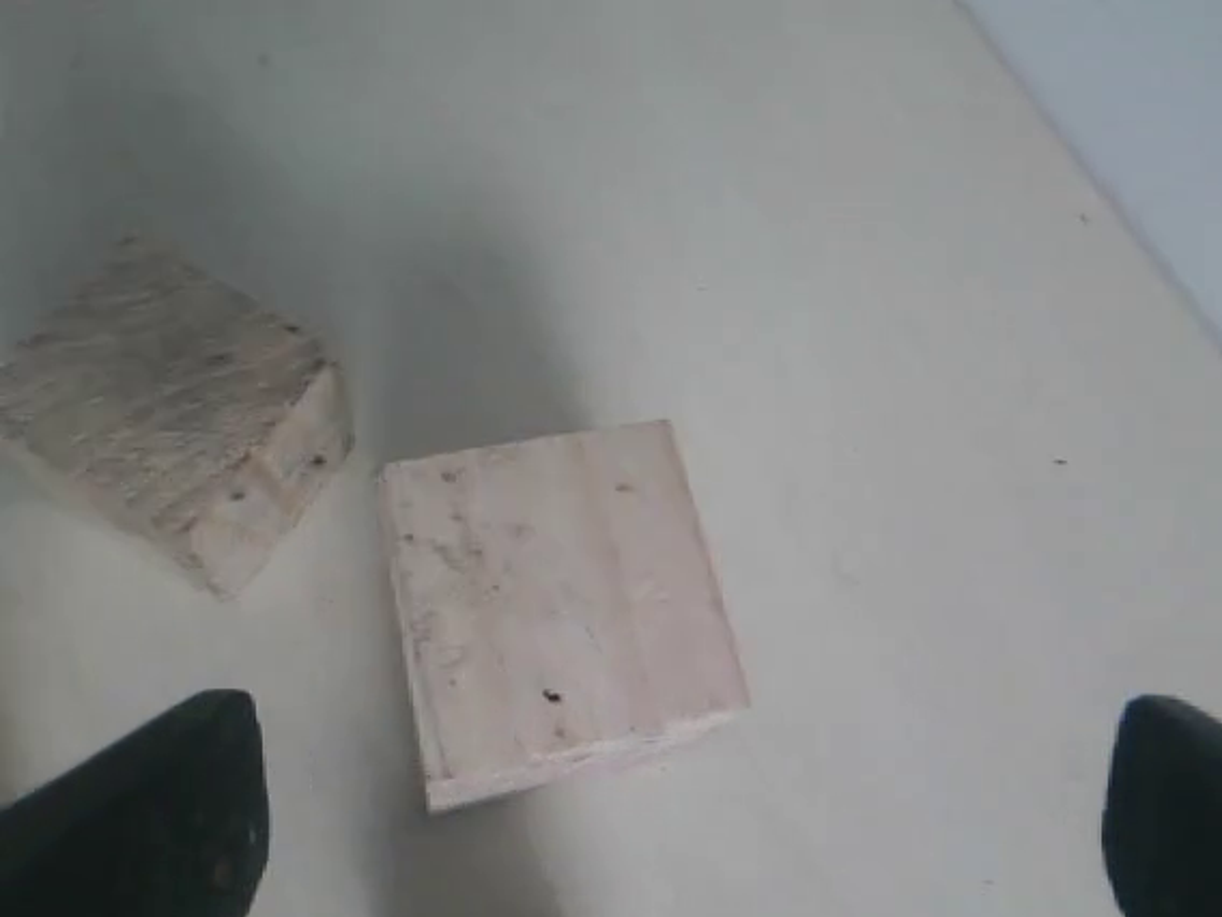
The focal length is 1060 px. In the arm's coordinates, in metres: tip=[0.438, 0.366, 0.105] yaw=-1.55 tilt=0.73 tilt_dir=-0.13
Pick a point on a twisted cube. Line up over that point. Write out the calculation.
Twisted cube: pixel (175, 407)
Where the gripper would land: (589, 816)
Gap right in the picture ≈ -0.089 m
Gap up in the picture ≈ 0.072 m
Picture right, in the arm's axes = (cos(yaw), sin(yaw)) = (cos(-1.55), sin(-1.55)) = (0.021, -1.000)
Picture up, in the arm's axes = (-sin(yaw), cos(yaw)) = (1.000, 0.021)
Move = gap right × picture right + gap up × picture up = -0.089 × (0.021, -1.000) + 0.072 × (1.000, 0.021) = (0.070, 0.091) m
New position = tip + move = (0.438, 0.366) + (0.070, 0.091) = (0.508, 0.457) m
Length of the move = √(0.070² + 0.091²) = 0.115 m
Already lined up (within 0.02 m)? 0.115 ≥ 0.02, so no
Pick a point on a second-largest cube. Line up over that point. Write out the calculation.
Second-largest cube: pixel (564, 612)
Where the gripper would land: (589, 816)
Gap right in the picture ≈ -0.011 m
Gap up in the picture ≈ 0.032 m
Picture right, in the arm's axes = (cos(yaw), sin(yaw)) = (cos(-1.55), sin(-1.55)) = (0.021, -1.000)
Picture up, in the arm's axes = (-sin(yaw), cos(yaw)) = (1.000, 0.021)
Move = gap right × picture right + gap up × picture up = -0.011 × (0.021, -1.000) + 0.032 × (1.000, 0.021) = (0.032, 0.012) m
New position = tip + move = (0.438, 0.366) + (0.032, 0.012) = (0.470, 0.378) m
Length of the move = √(0.032² + 0.012²) = 0.034 m
Already lined up (within 0.02 m)? 0.034 ≥ 0.02, so no
